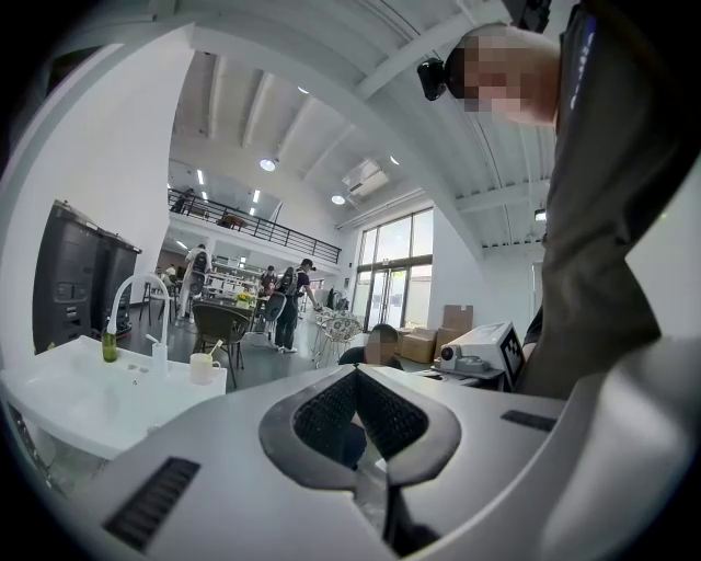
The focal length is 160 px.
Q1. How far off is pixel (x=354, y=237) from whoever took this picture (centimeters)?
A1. Maybe 685.9 centimeters.

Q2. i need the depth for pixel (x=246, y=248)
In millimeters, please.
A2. Estimated at 4973 millimeters.

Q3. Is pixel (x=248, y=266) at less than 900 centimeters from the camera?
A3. Yep.

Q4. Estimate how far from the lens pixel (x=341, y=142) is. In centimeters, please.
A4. Estimated at 397.8 centimeters.

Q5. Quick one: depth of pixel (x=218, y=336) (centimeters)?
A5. Estimated at 112.1 centimeters.

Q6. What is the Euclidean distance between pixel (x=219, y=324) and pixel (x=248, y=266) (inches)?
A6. Approximately 212.0 inches.

